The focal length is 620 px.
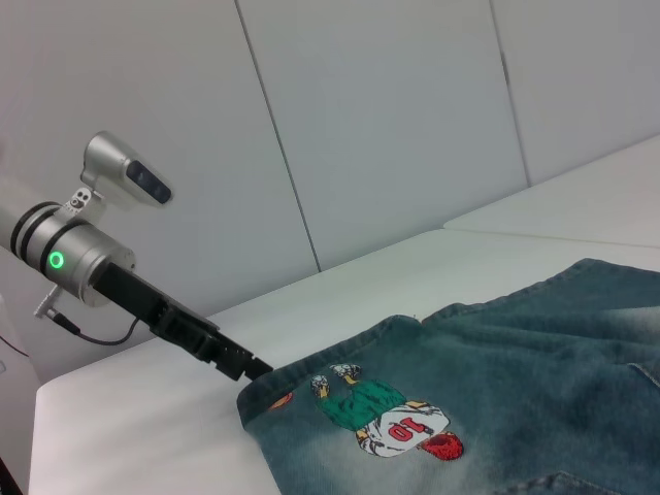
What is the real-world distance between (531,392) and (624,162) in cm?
76.5

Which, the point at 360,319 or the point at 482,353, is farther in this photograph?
the point at 360,319

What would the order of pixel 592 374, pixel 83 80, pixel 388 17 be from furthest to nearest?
pixel 388 17, pixel 83 80, pixel 592 374

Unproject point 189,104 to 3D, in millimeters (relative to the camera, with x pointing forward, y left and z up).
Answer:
(828, 194, 191)

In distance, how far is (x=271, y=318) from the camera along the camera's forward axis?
741 mm

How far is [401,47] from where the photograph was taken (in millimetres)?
918

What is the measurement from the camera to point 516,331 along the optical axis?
0.424 metres

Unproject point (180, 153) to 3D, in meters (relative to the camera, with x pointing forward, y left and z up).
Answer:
(0.832, 0.206, 0.127)

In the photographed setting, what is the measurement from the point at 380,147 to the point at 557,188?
0.923 ft

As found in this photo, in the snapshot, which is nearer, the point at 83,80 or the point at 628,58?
the point at 83,80

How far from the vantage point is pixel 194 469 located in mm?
442

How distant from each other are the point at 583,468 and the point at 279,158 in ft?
2.143

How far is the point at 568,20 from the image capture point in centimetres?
100.8

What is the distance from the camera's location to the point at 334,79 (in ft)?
2.923

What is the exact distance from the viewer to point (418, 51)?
3.042 feet

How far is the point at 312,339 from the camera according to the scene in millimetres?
626

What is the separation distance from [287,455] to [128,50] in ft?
1.960

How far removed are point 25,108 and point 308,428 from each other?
57.1 centimetres

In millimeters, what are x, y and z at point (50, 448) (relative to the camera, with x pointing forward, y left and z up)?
(559, 253, -177)

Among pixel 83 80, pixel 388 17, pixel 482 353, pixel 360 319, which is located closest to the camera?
pixel 482 353

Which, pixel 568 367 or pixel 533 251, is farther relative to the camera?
pixel 533 251

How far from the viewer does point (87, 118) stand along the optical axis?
0.786 m

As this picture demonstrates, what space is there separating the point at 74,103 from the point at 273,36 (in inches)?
10.74
